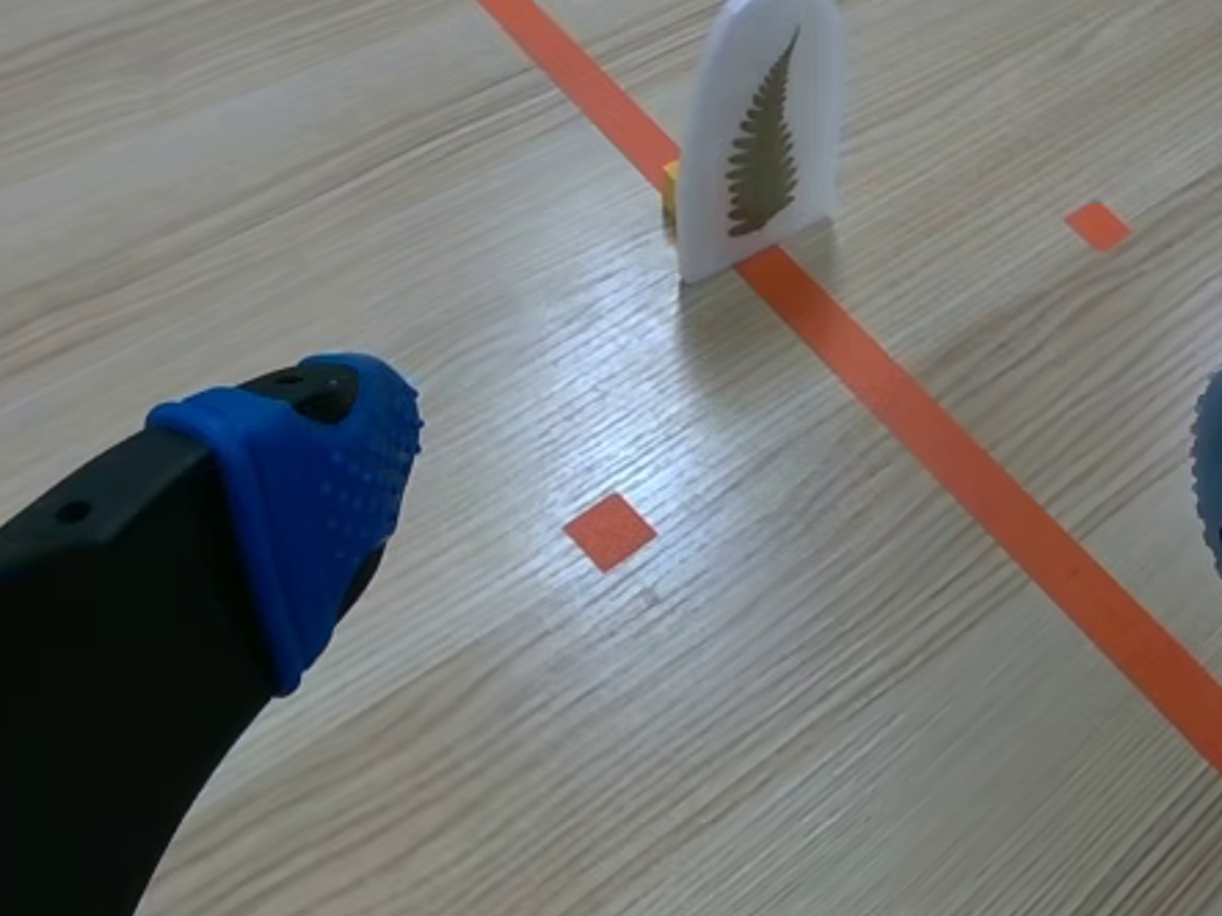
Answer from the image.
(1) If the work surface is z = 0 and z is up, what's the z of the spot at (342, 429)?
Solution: 20.7 centimeters
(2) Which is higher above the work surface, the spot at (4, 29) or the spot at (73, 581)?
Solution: the spot at (73, 581)
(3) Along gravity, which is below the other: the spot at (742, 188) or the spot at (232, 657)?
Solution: the spot at (742, 188)
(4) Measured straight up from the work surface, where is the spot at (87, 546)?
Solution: 22.3 centimeters
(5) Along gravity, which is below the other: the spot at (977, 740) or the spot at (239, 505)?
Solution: the spot at (977, 740)
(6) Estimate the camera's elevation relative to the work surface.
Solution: 29.2 centimeters
